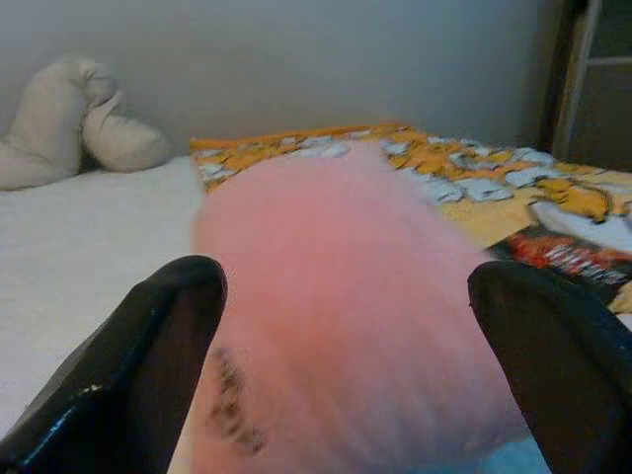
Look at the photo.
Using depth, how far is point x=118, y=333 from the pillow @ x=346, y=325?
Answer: 6.4 inches
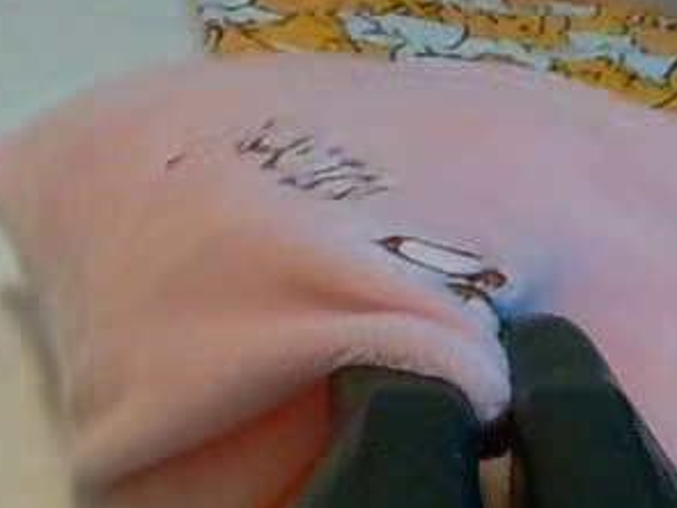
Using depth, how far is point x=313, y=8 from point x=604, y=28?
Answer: 17.1 inches
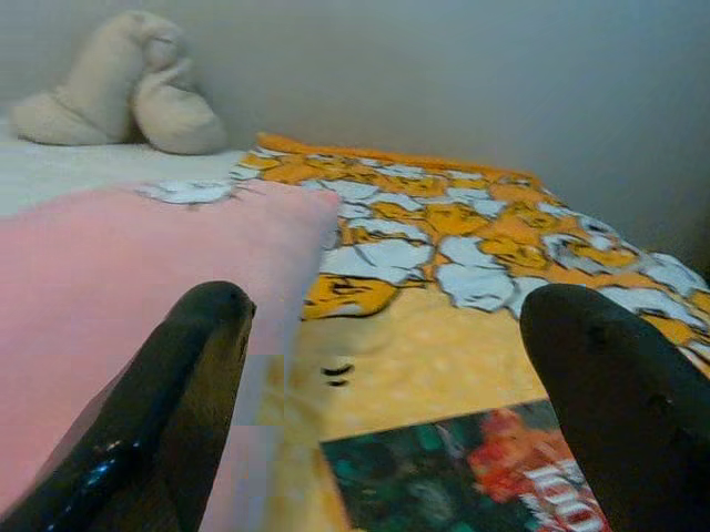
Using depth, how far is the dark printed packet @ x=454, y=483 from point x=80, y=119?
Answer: 44.2 inches
